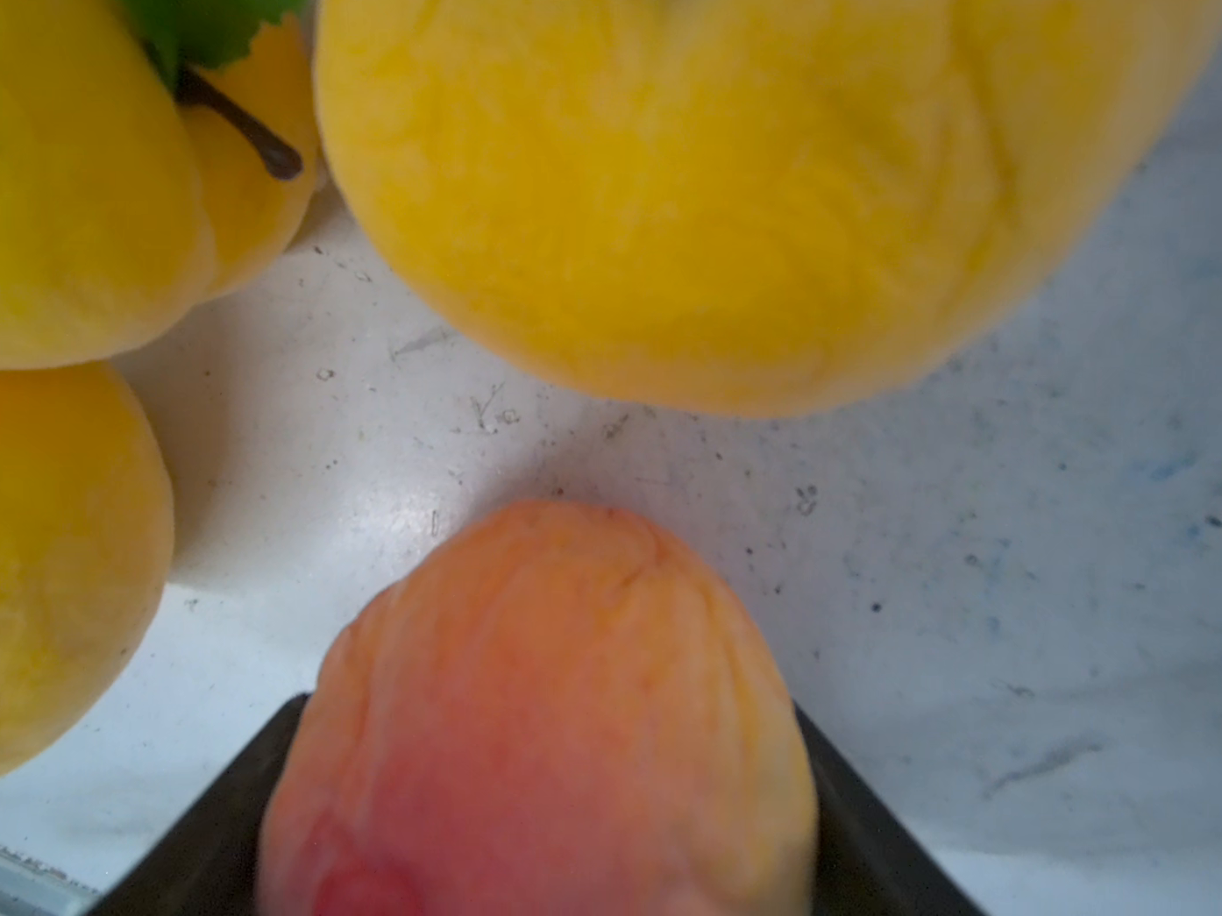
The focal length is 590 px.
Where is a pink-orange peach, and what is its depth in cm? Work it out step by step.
Pixel: (543, 685)
Edges: (307, 708), (792, 708)
Apparent size = 792 - 307 = 485 px
True size: about 5.6 cm
Depth = focal length * true size / apparent size = 590 * 5.6 / 485 = 6.8 cm
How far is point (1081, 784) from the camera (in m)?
0.099
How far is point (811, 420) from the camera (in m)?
0.102
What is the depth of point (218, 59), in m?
0.073
